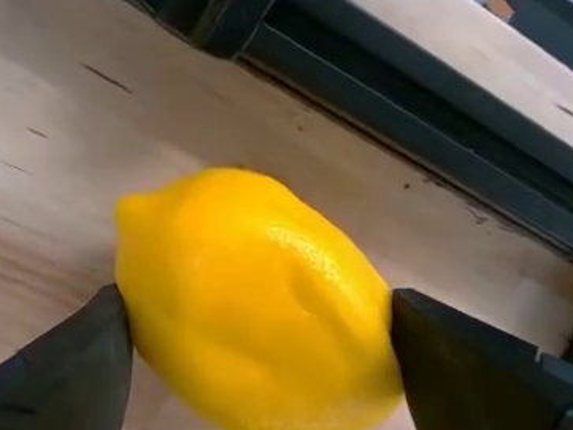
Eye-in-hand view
Tell me how much more distant the black frame rail at x=453, y=126 is than the yellow lemon at x=253, y=305. Use millimeters. Format: JSON Answer: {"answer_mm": 30}
Please report the distance between the lens and the spot at pixel x=532, y=92. Use millimeters. Format: JSON Answer: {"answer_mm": 124}
Check which of the spot at pixel x=281, y=257 and the spot at pixel x=257, y=148 is farther from the camera. Format: JSON Answer: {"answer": "spot at pixel x=257, y=148"}
What distance is the spot at pixel x=23, y=357 from the camera at? Use millimeters. Format: JSON Answer: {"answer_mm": 69}
Give the depth of the spot at pixel x=392, y=157 relative to the camera. Use millimeters. Format: JSON Answer: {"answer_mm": 128}
What's the spatial distance between the yellow lemon at x=253, y=305 and the black frame rail at x=453, y=126? Use millimeters. Format: JSON Answer: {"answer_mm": 64}
Range to the spot at pixel x=313, y=7? Use millimeters. Format: JSON Answer: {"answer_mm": 104}
